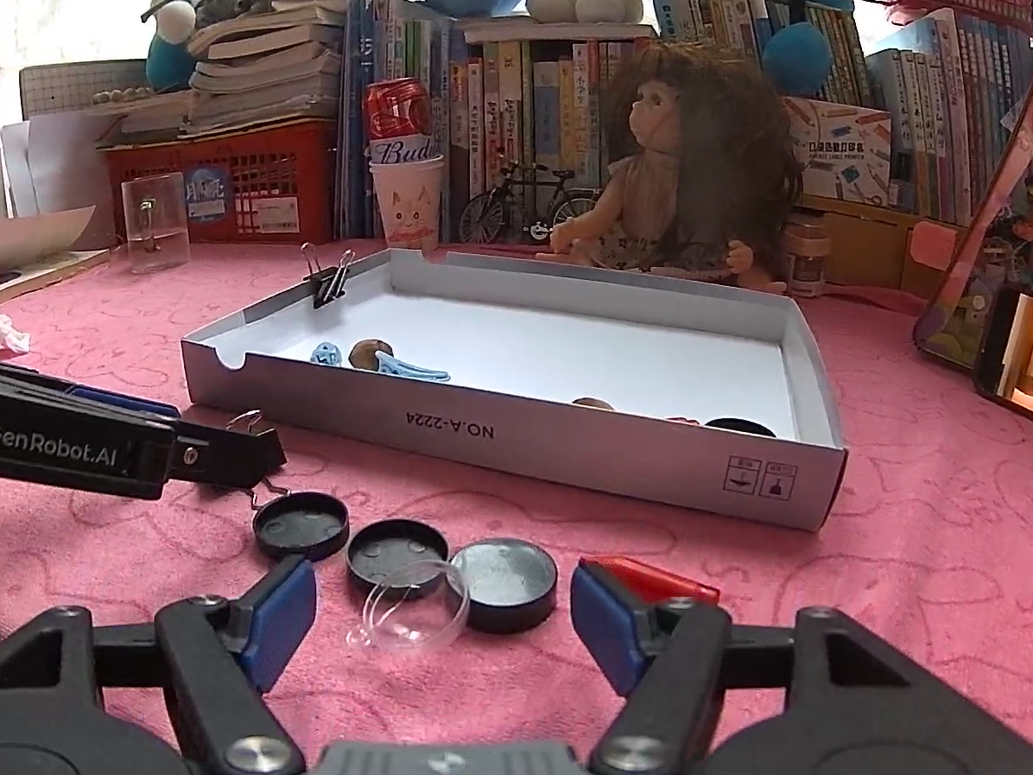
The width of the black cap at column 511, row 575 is 0.027 meters.
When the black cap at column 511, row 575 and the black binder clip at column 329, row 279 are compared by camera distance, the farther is the black binder clip.
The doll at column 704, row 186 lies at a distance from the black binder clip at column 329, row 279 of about 0.312 meters.
